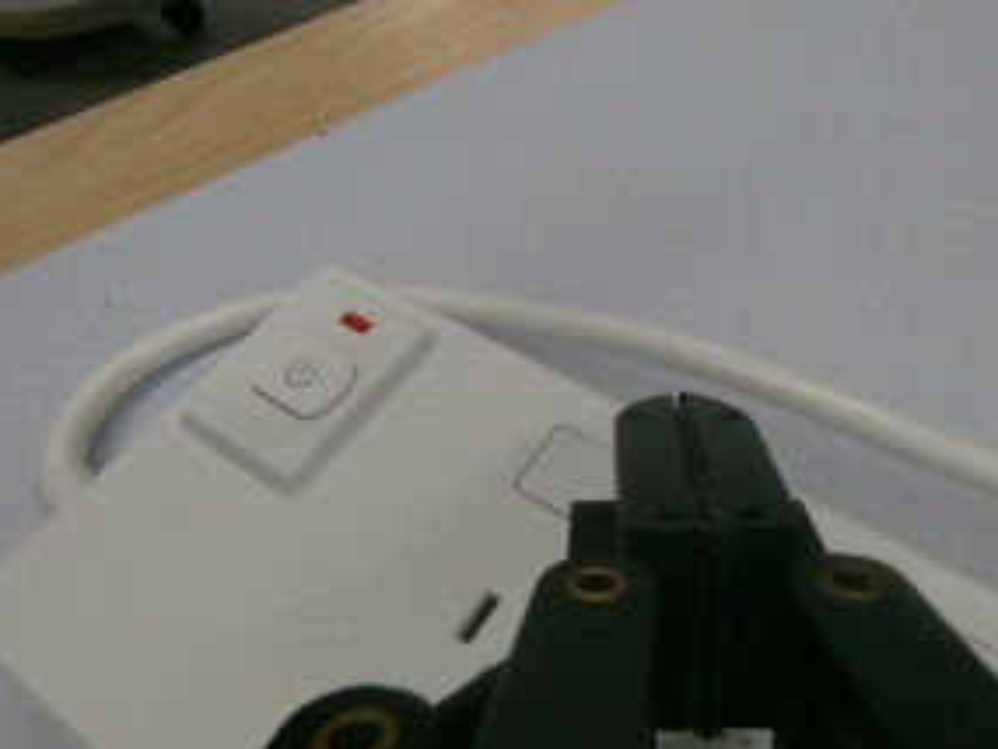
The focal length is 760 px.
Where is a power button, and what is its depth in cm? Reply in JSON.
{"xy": [302, 376], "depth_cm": 13.1}
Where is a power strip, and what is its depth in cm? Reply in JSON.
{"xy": [302, 551], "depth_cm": 11.6}
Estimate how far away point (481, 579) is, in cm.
11.2
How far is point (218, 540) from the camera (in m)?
0.118
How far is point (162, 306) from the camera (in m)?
0.179
